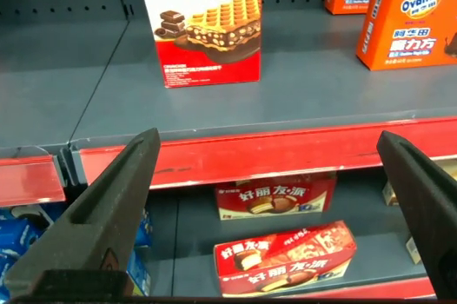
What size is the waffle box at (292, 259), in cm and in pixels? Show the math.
Real size ≈ 24.9 cm
Edge pixels: (218, 274), (355, 247)
Apparent size = sqrt((355 - 218)^2 + (274 - 247)^2) = 140 px
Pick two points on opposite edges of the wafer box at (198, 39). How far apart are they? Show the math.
Real size ≈ 10.3 cm
Edge pixels: (155, 39), (260, 39)
Apparent size = 260 - 155 = 105 px
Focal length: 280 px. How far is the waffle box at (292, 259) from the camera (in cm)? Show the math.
Depth = focal length * real size / apparent size = 280 * 24.9 / 140 = 49.8 cm
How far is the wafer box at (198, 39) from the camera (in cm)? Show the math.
Depth = focal length * real size / apparent size = 280 * 10.3 / 105 = 27.5 cm
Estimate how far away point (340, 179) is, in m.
0.762
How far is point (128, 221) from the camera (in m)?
0.089
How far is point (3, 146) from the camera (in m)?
0.232
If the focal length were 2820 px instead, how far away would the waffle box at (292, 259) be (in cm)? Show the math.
Depth = focal length * real size / apparent size = 2820 * 24.9 / 140 = 501.6 cm
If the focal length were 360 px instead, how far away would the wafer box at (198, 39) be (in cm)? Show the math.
Depth = focal length * real size / apparent size = 360 * 10.3 / 105 = 35.3 cm
